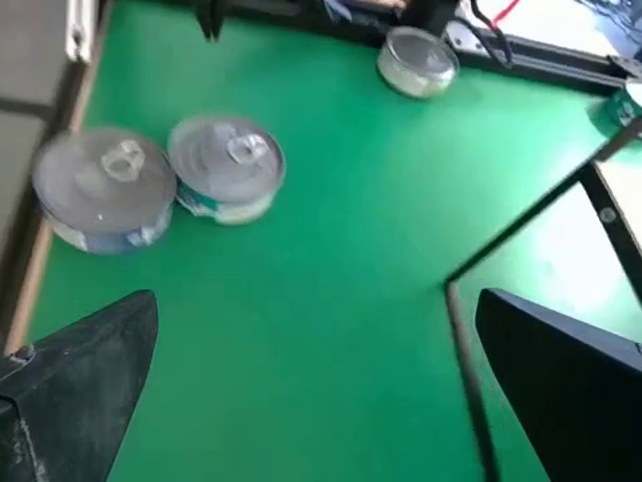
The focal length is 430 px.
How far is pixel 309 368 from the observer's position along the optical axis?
28.7 centimetres

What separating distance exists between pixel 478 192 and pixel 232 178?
255mm

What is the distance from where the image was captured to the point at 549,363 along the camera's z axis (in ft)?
0.28

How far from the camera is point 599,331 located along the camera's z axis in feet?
0.28

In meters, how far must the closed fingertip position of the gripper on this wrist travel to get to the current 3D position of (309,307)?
0.20

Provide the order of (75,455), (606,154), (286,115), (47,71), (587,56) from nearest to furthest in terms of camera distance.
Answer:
(75,455) < (606,154) < (286,115) < (587,56) < (47,71)

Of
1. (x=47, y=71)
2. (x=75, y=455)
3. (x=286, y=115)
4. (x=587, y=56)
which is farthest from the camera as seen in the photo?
(x=47, y=71)

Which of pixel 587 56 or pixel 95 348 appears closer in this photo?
pixel 95 348

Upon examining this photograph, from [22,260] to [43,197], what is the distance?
44 mm

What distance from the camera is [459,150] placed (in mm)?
466

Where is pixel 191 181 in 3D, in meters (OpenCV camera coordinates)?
(-0.090, -0.041, 0.296)

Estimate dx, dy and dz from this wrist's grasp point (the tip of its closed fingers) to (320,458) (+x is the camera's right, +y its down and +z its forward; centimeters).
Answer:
(-0.3, 11.1, 15.0)

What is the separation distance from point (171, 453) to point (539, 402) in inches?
8.33

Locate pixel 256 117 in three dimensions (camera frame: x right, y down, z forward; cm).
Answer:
(-6.1, -11.4, 39.8)

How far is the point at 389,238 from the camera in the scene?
0.37 metres

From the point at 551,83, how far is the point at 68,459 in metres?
0.69

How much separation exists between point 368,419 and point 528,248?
23.6cm

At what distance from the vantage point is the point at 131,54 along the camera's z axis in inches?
15.47

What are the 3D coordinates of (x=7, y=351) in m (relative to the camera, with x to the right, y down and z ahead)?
(-0.180, 0.063, 0.233)

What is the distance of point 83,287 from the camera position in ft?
0.88

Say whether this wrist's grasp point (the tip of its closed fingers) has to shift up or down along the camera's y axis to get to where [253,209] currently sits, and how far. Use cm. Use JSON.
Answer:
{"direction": "up", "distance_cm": 4.2}

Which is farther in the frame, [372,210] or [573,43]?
[573,43]

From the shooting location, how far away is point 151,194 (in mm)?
286

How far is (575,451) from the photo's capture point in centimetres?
8.1

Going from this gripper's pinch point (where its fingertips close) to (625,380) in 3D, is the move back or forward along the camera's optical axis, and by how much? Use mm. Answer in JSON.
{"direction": "back", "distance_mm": 39}

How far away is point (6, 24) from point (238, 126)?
1.62m

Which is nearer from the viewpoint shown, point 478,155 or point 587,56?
point 478,155
